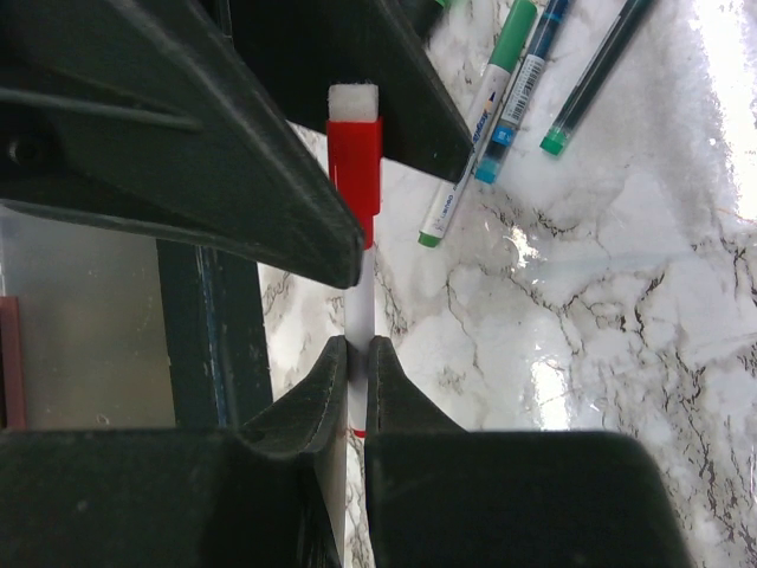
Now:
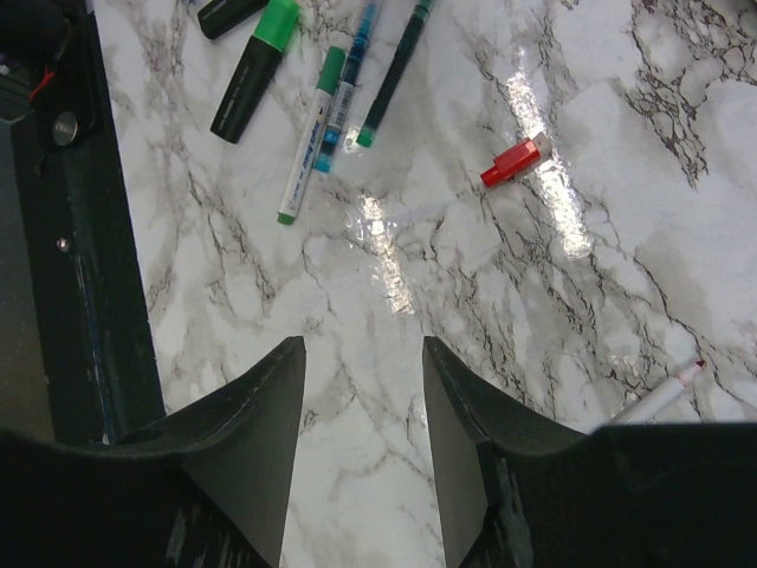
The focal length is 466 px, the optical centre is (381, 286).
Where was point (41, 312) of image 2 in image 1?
[165, 291]
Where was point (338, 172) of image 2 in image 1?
[508, 184]
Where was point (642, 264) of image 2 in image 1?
out of view
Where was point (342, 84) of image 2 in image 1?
[528, 58]
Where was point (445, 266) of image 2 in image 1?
[654, 347]
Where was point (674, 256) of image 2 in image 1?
out of view
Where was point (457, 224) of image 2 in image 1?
[685, 289]
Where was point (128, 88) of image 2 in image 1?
hidden
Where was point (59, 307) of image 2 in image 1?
[180, 289]
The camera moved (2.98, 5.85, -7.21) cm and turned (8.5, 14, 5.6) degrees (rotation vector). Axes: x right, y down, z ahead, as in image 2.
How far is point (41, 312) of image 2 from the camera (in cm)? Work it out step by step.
Same point in image 1: (165, 291)
Lens distortion: small
Without the rotation = (165, 291) rotated by (-8.5, -14, -5.6) degrees = (5, 399)
Shift in y = 399 - 312 = 87 px
Pixels from centre = 399 - 286 = 113 px
Depth = (focal length * move down - pixels from centre * move ahead) / shift = (466 * 5.85 - 113 * (-7.21)) / 87 = (2726.1 - (-814.73)) / 87 = 3540.83 / 87 = 40.7 cm
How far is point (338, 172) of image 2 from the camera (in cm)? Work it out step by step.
Same point in image 1: (508, 184)
Lens distortion: small
Without the rotation = (508, 184) rotated by (-8.5, -14, -5.6) degrees = (383, 251)
Shift in y = 251 - 172 = 79 px
Pixels from centre = 251 - 286 = -35 px
Depth = (focal length * move down - pixels from centre * move ahead) / shift = (466 * 5.85 - (-35) * (-7.21)) / 79 = (2726.1 - 252.35) / 79 = 2473.75 / 79 = 31.3 cm
